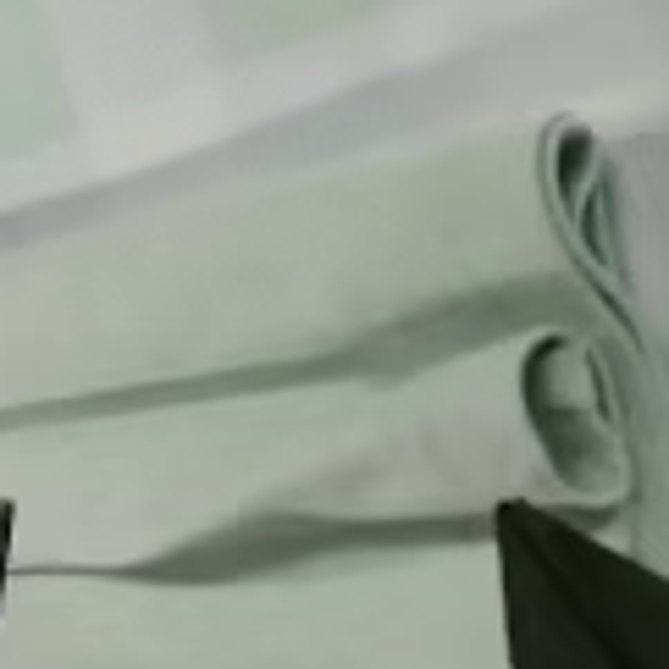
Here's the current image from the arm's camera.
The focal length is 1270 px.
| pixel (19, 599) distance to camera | 0.305 meters |
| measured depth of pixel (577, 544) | 0.179 meters |
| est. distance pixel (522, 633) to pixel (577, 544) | 0.020 meters |
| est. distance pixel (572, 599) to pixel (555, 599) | 0.005 meters |
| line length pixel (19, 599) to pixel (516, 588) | 0.156 meters |
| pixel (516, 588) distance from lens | 0.192 meters |
